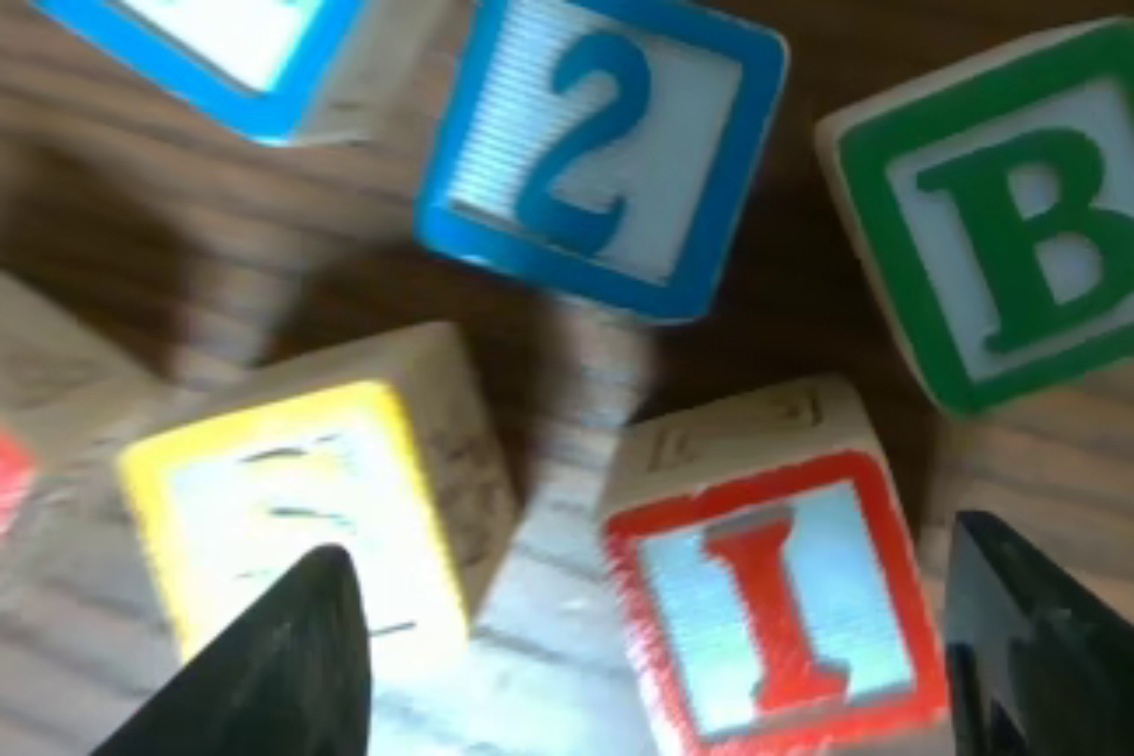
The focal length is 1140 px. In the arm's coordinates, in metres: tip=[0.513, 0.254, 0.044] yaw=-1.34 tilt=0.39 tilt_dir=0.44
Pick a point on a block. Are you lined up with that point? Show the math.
Block: pixel (750, 512)
Where the gripper would land: (640, 552)
Gap right in the picture ≈ 0.011 m
Gap up in the picture ≈ 0.005 m
Picture right, in the arm's axes = (cos(yaw), sin(yaw)) = (cos(-1.34), sin(-1.34)) = (0.229, -0.973)
Picture up, in the arm's axes = (-sin(yaw), cos(yaw)) = (0.973, 0.229)
Move = gap right · picture right + gap up · picture up = 0.011 · (0.229, -0.973) + 0.005 · (0.973, 0.229) = (0.007, -0.010) m
Goal = tip + move = (0.513, 0.254) + (0.007, -0.010) = (0.520, 0.244) m
Distance to move = √(0.007² + (-0.010)²) = 0.012 m
Lined up (within 0.02 m)? 0.012 < 0.02, so yes
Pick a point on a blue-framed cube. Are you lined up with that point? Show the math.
Blue-framed cube: pixel (617, 89)
Where the gripper would land: (640, 552)
Gap right in the picture ≈ -0.002 m
Gap up in the picture ≈ 0.046 m
Picture right, in the arm's axes = (cos(yaw), sin(yaw)) = (cos(-1.34), sin(-1.34)) = (0.229, -0.973)
Picture up, in the arm's axes = (-sin(yaw), cos(yaw)) = (0.973, 0.229)
Move = gap right · picture right + gap up · picture up = -0.002 · (0.229, -0.973) + 0.046 · (0.973, 0.229) = (0.044, 0.012) m
Goal = tip + move = (0.513, 0.254) + (0.044, 0.012) = (0.557, 0.266) m
Distance to move = √(0.044² + 0.012²) = 0.046 m
Lined up (within 0.02 m)? 0.046 ≥ 0.02, so no
